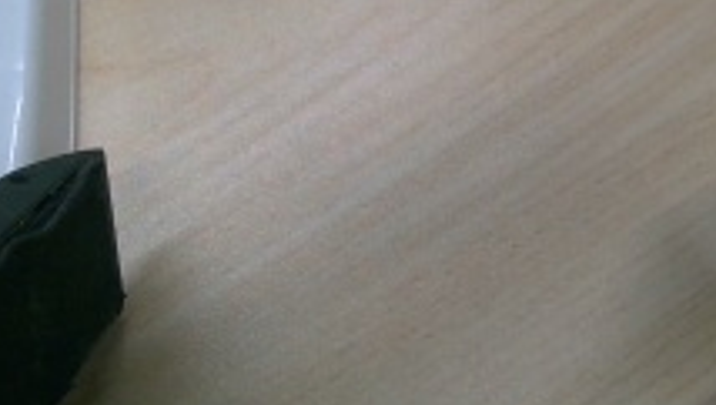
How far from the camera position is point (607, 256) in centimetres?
10.7

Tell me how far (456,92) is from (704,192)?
41 millimetres

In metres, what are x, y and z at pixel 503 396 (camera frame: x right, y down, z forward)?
(0.020, 0.026, 0.101)

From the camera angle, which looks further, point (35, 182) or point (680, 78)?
point (680, 78)

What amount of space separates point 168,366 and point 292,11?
6.2 cm

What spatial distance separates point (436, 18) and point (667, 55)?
0.130ft

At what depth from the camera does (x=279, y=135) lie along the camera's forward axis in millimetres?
116

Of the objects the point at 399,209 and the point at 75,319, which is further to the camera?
the point at 399,209

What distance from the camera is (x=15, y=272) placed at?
0.232 ft

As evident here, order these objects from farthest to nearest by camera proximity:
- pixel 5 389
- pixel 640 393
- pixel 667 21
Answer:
pixel 667 21 > pixel 640 393 > pixel 5 389

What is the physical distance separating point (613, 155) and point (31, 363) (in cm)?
8.6

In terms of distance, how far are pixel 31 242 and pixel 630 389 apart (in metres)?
0.078

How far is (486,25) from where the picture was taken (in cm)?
12.3

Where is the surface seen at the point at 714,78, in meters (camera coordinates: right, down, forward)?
(0.059, -0.021, 0.118)

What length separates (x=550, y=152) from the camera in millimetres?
114

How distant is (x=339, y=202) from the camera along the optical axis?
0.366ft

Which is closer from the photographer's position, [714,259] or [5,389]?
[5,389]

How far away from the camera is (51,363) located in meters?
0.078

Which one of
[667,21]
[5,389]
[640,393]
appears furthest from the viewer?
[667,21]

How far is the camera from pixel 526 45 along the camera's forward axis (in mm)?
121

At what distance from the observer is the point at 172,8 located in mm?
126

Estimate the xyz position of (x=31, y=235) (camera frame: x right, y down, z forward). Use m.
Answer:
(-0.032, 0.003, 0.073)
